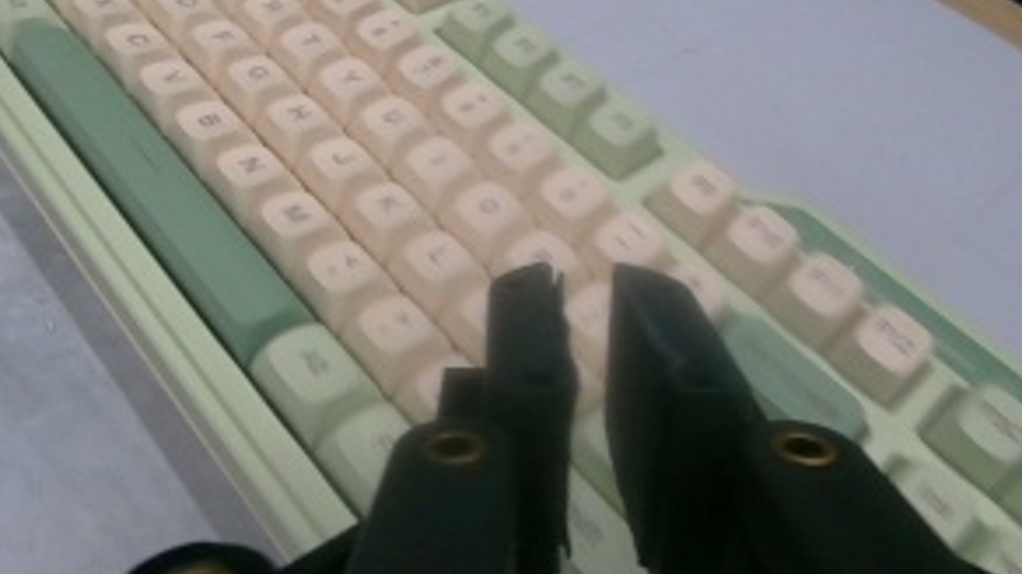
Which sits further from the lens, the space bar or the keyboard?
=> keyboard
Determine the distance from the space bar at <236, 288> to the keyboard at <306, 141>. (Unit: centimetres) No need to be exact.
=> 5
